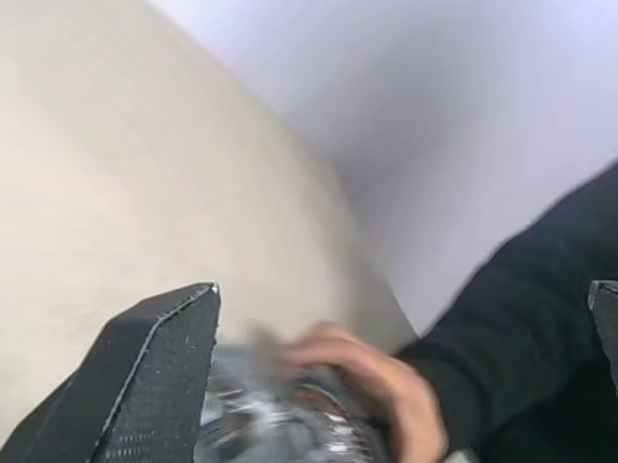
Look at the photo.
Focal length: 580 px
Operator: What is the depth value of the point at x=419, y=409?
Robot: 34.9 cm
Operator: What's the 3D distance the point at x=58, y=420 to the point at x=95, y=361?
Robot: 0.9 cm
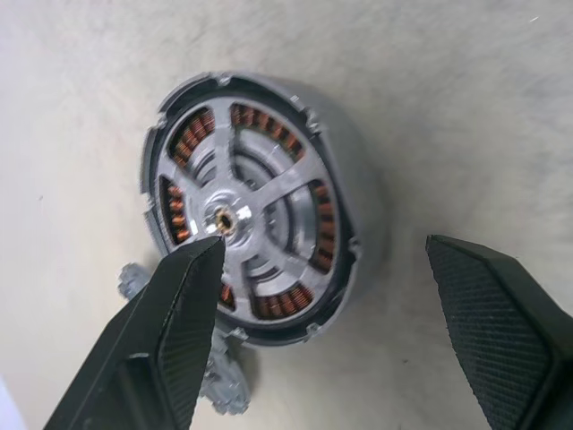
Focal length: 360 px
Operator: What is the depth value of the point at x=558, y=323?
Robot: 6.0 cm
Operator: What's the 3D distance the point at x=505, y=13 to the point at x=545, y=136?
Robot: 3.1 cm
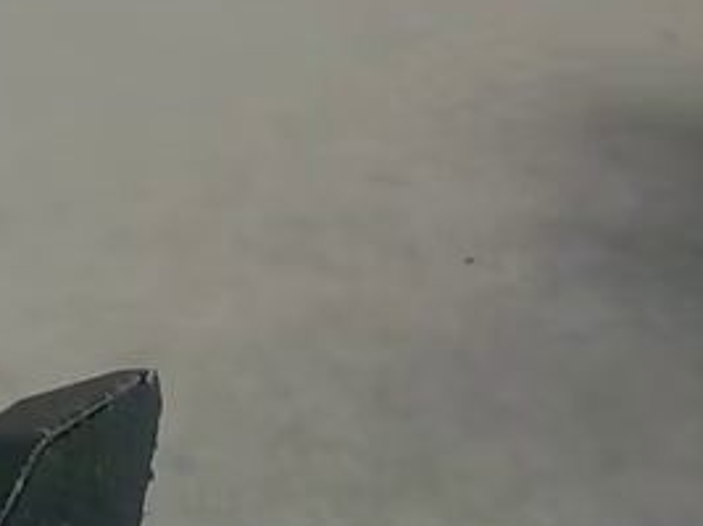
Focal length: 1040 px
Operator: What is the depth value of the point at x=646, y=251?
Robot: 24.7 cm
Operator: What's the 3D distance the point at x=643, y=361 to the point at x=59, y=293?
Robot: 12.5 cm
